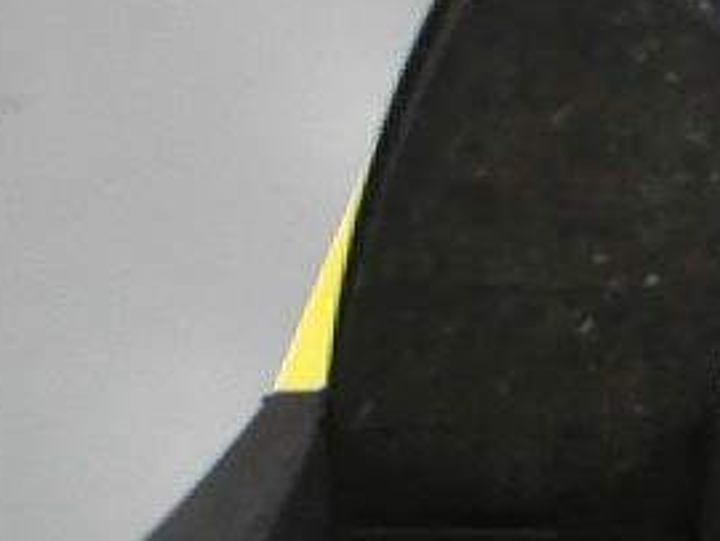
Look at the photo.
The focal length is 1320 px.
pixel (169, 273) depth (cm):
173.2
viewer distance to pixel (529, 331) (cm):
13.0
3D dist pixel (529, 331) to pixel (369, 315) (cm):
1.6
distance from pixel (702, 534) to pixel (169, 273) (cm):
162.4
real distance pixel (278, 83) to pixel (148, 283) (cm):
47.7
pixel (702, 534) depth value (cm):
13.1
